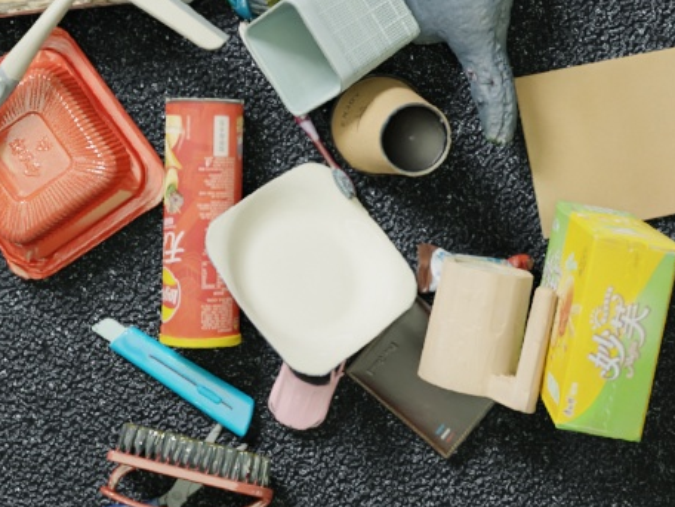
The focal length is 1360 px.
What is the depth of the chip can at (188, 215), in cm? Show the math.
Edges: (204, 99), (199, 348)
True size parallel to the image plane ≈ 21.7 cm
Apparent size = √((204 − 199)² + (348 − 99)²) = 249 px
Depth = focal length × true size / apparent size = 1360 × 21.7 / 249 = 118.5 cm
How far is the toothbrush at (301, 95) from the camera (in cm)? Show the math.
Edges: (240, 24), (354, 193)
True size parallel to the image plane ≈ 18.2 cm
Apparent size = √((354 − 240)² + (193 − 24)²) = 204 px
Depth = focal length × true size / apparent size = 1360 × 18.2 / 204 = 121.3 cm
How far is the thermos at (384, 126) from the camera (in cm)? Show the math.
Edges: (330, 128), (451, 128)
True size parallel to the image plane ≈ 10.3 cm
Apparent size = 451 − 330 = 121 px
Depth = focal length × true size / apparent size = 1360 × 10.3 / 121 = 115.8 cm
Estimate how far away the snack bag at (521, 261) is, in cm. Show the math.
Edges: (416, 267), (530, 271)
True size parallel to the image plane ≈ 10.2 cm
Apparent size = √((530 − 416)² + (271 − 267)²) = 114 px
Depth = focal length × true size / apparent size = 1360 × 10.2 / 114 = 121.7 cm
